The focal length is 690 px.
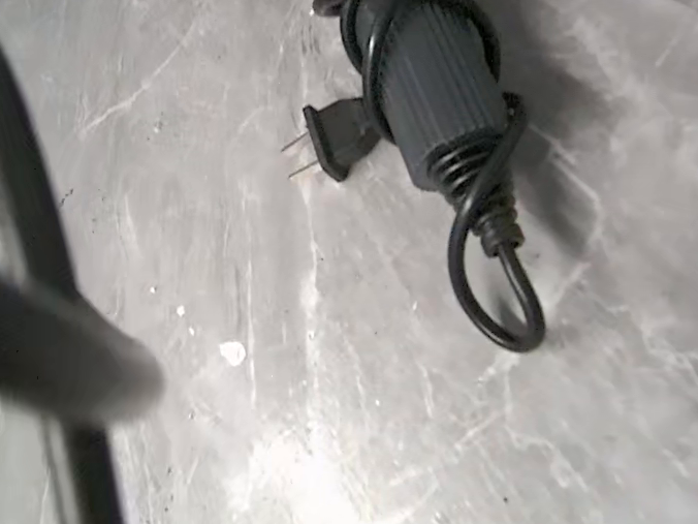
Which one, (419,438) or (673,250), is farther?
(419,438)

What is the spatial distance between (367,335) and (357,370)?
0.012 m

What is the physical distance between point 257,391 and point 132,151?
0.473ft

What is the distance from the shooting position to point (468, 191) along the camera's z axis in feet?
0.658

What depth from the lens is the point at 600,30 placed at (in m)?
0.230

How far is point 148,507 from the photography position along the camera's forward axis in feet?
0.916

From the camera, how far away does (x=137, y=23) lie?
1.188 ft

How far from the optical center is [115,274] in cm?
32.4

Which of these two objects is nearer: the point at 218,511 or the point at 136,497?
the point at 218,511

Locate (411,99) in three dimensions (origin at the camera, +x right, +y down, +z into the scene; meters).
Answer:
(0.017, -0.045, 0.209)

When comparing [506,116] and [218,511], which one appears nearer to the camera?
[506,116]

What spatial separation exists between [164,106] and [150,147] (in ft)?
0.065

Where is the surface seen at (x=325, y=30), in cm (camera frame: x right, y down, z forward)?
(-1.1, -9.0, 29.0)

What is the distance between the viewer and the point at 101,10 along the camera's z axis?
38.6 cm

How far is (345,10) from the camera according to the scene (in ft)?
0.743

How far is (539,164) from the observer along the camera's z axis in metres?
0.229

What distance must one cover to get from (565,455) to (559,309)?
0.039 m
